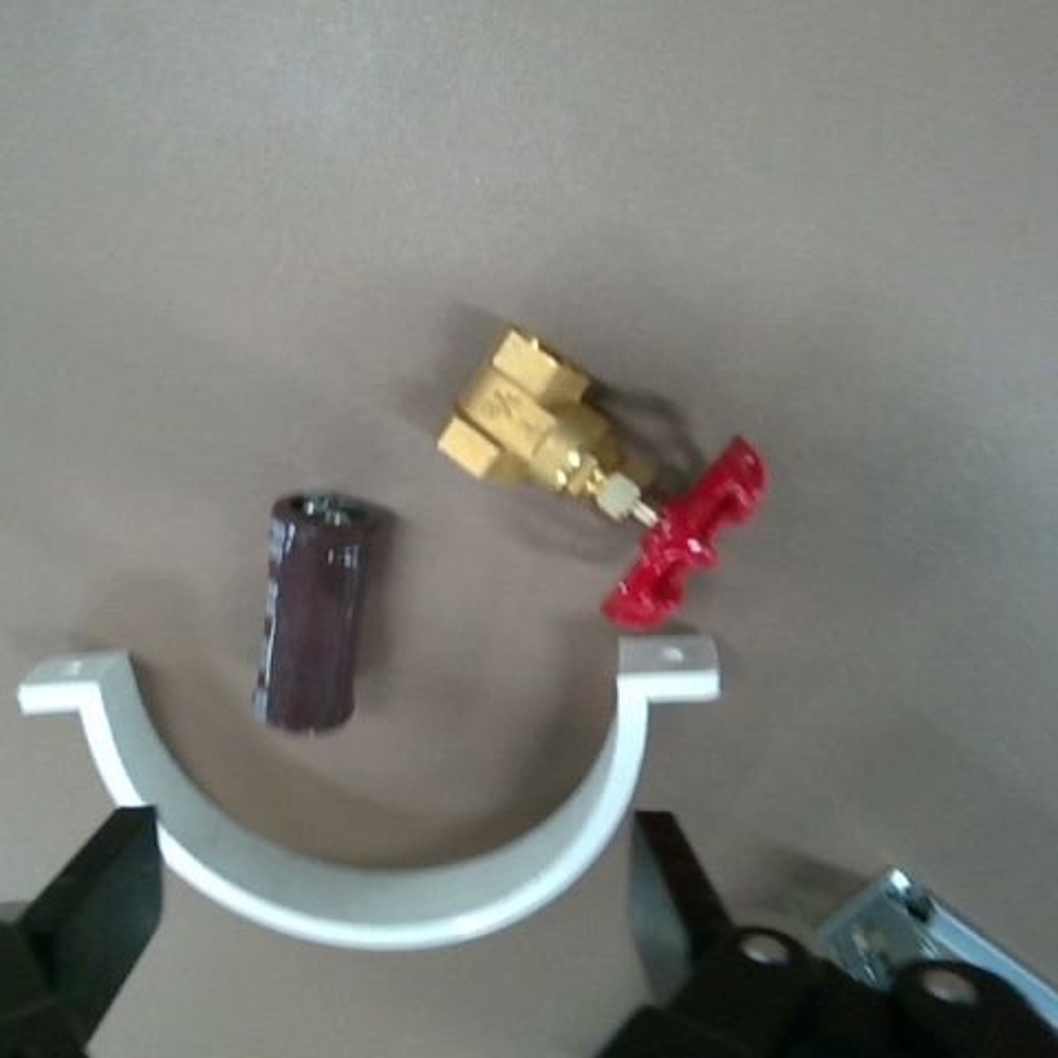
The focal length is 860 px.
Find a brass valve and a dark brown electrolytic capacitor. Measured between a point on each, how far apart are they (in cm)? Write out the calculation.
Brass valve: pixel (521, 424), depth: about 20.4 cm
Dark brown electrolytic capacitor: pixel (320, 538), depth: about 21.6 cm
Difference across the image: about 5.7 cm
Depth difference = 21.6 - 20.4 = 1.2 cm
Total distance = sqrt(difference across the image^2 + depth difference^2) = sqrt(5.7^2 + 1.2^2) = 5.8 cm
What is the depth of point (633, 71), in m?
0.199
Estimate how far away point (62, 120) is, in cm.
22.0
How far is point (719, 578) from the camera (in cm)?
23.3
